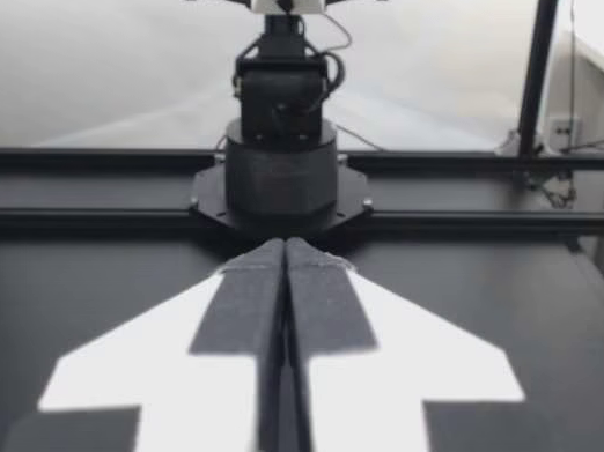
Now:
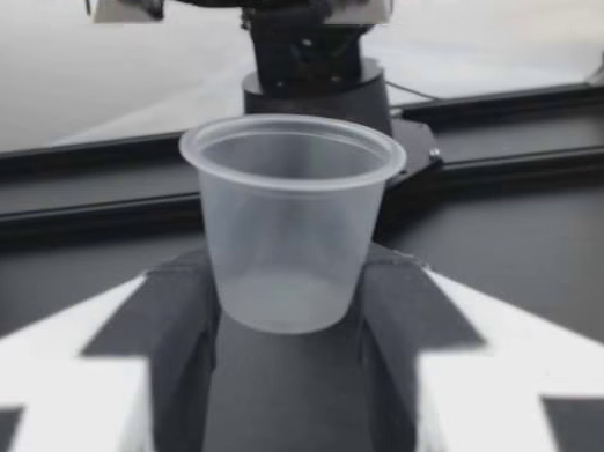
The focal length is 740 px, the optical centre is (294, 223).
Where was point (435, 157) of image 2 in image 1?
[367, 206]
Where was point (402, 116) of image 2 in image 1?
[347, 162]
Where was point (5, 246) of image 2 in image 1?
[22, 236]
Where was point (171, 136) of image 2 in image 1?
[154, 153]
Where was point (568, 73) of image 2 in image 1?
[484, 136]
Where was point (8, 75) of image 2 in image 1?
[19, 79]
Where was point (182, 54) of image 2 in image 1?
[170, 80]
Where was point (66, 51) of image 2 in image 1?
[72, 65]
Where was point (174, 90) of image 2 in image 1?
[159, 108]
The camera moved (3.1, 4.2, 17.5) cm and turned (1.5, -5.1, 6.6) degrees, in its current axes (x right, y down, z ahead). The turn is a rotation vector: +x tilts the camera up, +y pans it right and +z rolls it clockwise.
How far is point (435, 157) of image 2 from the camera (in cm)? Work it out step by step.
In image 1: (367, 206)
Lens distortion: small
Corrected for the turn = (367, 206) rotated by (-1.5, 5.1, -6.6) degrees = (433, 213)
Shift in y = 213 − 157 = 56 px
Pixels from centre = 213 − 223 = -10 px
Depth = (focal length × move down − pixels from centre × move ahead) / shift = (740 × 4.2 − (-10) × 17.5) / 56 = (3108 − (-175)) / 56 = 3283 / 56 = 58.6 cm
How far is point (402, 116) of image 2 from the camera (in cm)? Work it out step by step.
In image 1: (347, 162)
Lens distortion: small
Corrected for the turn = (347, 162) rotated by (-1.5, 5.1, -6.6) degrees = (407, 171)
Shift in y = 171 − 116 = 55 px
Pixels from centre = 171 − 223 = -52 px
Depth = (focal length × move down − pixels from centre × move ahead) / shift = (740 × 4.2 − (-52) × 17.5) / 55 = (3108 − (-910)) / 55 = 4018 / 55 = 73.1 cm
